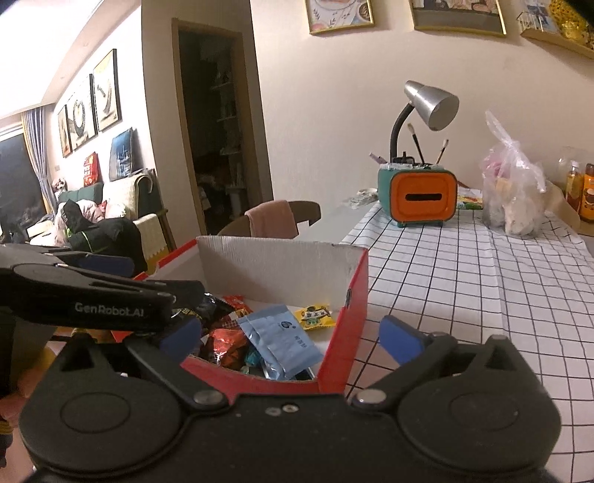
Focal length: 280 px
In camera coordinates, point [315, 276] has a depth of 378 millimeters.
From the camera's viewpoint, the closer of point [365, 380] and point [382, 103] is point [365, 380].
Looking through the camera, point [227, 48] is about 2340 millimeters away.
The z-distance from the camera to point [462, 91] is 752 millimeters.
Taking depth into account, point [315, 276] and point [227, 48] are 3073 millimeters apart.
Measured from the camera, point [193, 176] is 2107 millimeters away.
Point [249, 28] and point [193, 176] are 1733 millimeters apart.
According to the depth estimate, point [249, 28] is 2133 millimeters from the camera.
